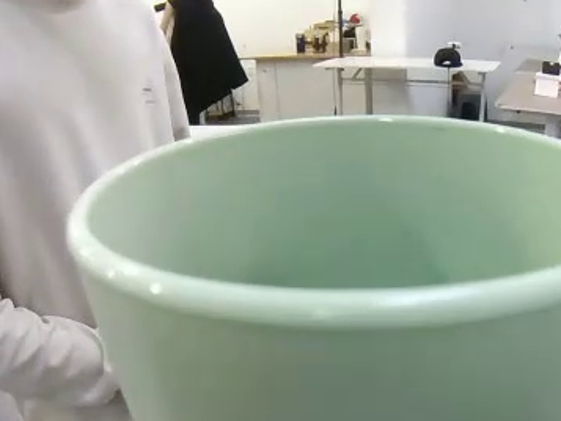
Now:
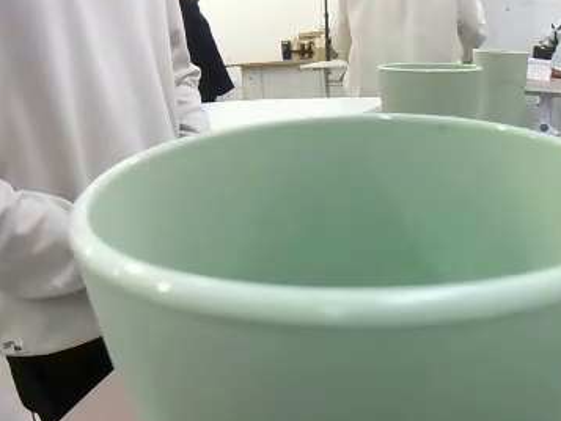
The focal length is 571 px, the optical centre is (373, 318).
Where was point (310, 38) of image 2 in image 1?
[324, 29]
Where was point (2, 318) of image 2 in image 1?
[39, 413]
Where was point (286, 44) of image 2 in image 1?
[300, 38]
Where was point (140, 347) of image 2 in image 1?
on the gripper
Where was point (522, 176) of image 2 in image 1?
on the gripper
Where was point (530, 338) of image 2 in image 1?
on the gripper
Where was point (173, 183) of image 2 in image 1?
on the gripper
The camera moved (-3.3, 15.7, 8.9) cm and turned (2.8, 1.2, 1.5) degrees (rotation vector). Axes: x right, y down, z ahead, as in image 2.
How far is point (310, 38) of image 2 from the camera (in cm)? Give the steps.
In image 1: (324, 29)
Lens distortion: too large to triangulate
Estimated depth ≈ 405.6 cm
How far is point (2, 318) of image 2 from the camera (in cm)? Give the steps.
In image 1: (39, 413)
Lens distortion: too large to triangulate
Estimated depth ≈ 50.3 cm
